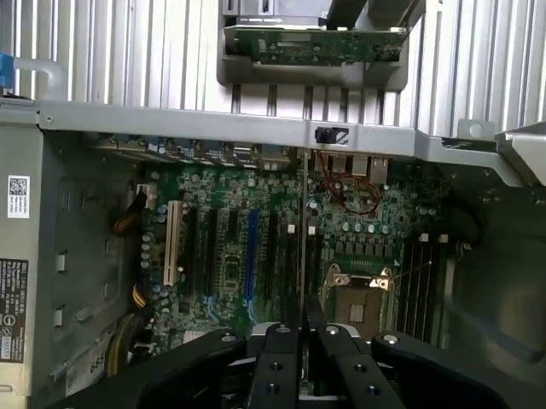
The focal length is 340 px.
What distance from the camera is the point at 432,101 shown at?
0.369m

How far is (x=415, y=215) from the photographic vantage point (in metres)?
0.350

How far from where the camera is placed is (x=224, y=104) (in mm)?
366

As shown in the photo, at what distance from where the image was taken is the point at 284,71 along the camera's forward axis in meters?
0.353

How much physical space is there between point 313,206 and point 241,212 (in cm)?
7.5

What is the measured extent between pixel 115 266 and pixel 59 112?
16.0 centimetres

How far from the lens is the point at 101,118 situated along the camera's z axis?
0.194 m

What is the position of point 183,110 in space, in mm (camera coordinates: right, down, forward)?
(-51, -57, 194)

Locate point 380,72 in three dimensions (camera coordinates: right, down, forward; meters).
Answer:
(0.112, -0.140, 0.344)

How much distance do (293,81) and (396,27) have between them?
113 millimetres

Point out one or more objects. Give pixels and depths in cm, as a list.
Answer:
- ram [312, 252]: 34.7 cm

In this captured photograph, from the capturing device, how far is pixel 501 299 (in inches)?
10.90

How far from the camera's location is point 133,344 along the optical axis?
347 millimetres

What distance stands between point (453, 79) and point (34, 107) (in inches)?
15.43

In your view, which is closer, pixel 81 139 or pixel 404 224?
pixel 81 139

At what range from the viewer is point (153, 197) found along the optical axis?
1.099 ft

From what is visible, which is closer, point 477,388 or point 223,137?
point 477,388

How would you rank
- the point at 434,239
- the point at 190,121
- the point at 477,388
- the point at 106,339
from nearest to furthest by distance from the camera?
the point at 477,388
the point at 190,121
the point at 106,339
the point at 434,239
